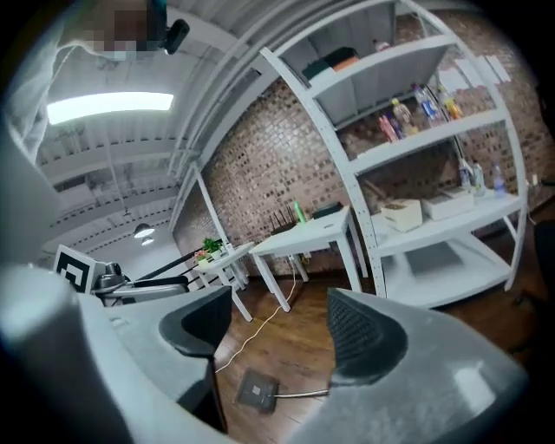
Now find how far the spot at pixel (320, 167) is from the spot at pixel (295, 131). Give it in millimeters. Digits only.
453
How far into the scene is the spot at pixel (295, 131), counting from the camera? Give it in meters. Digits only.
1.131
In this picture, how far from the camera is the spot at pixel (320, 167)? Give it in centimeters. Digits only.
112.7
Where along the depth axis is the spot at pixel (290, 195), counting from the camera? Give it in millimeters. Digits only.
1376
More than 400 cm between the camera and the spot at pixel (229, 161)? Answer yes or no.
no
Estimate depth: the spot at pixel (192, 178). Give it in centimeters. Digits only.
240.8
